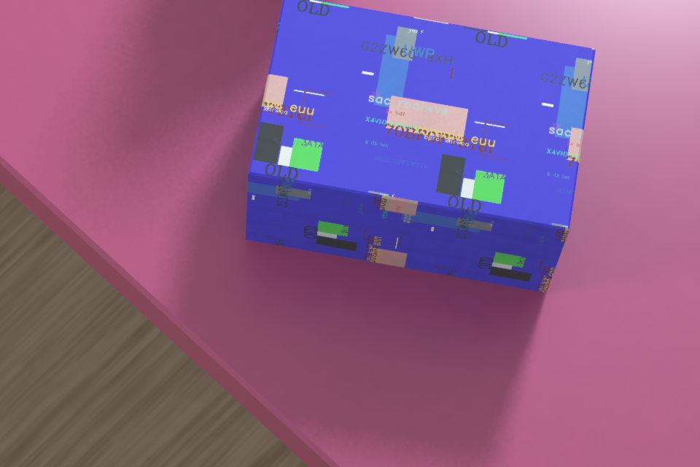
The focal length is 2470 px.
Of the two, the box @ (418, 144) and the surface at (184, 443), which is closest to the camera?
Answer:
The box @ (418, 144).
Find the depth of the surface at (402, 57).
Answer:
37.1 inches.
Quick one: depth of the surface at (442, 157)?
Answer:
36.5 inches.
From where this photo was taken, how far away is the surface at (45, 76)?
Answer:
39.6 inches.
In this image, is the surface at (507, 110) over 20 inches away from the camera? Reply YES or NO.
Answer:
YES.
